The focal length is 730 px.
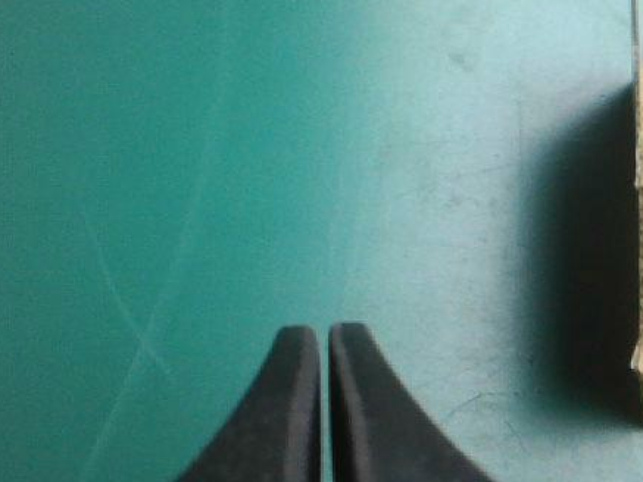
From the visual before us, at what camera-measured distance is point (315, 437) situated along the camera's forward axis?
3.98 inches

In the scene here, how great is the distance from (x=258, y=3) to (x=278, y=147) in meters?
0.094

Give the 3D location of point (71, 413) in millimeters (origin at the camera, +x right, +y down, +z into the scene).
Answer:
(-105, 72, 312)

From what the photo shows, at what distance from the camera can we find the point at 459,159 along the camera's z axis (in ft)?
1.168

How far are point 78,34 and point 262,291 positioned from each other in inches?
7.20

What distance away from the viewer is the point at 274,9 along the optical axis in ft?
1.296

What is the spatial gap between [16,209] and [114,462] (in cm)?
13.0

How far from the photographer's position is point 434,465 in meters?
0.078

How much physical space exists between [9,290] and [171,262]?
0.241 feet

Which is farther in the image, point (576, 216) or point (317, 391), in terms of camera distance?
point (576, 216)

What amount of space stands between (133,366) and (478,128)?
0.655ft

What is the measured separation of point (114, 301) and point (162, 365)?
0.124 feet

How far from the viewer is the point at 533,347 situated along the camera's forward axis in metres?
0.319

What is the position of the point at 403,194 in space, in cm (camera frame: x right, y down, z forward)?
(4.0, -2.2, 34.9)

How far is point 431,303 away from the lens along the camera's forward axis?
329 millimetres

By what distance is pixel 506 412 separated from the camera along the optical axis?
1.017 ft

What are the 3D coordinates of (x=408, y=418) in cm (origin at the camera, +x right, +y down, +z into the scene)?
(1.0, 2.1, 8.8)

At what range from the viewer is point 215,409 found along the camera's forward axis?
1.026 feet

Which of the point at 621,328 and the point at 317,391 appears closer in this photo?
the point at 317,391

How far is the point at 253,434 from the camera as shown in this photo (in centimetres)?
8.5

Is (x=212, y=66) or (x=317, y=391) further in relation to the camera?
(x=212, y=66)
